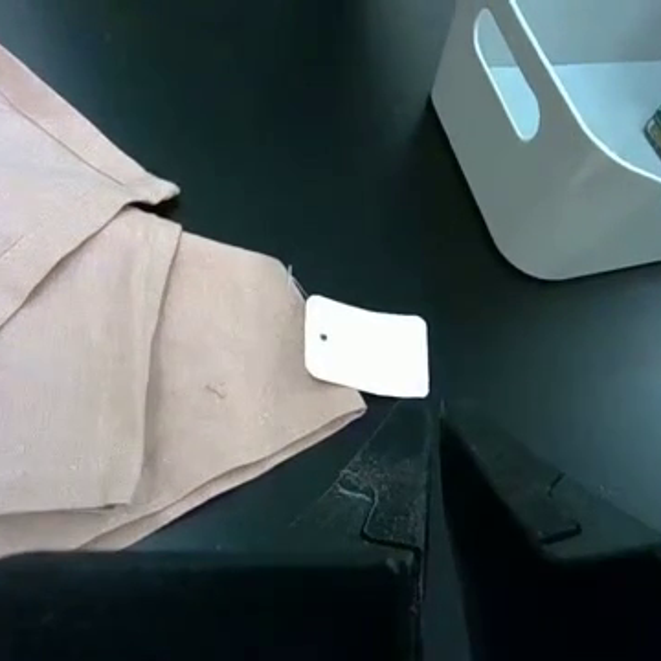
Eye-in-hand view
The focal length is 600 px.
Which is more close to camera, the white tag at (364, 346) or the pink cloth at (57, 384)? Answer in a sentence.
The pink cloth is closer to the camera.
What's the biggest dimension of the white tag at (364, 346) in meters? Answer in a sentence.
I'd put the white tag at (364, 346) at 0.047 meters.
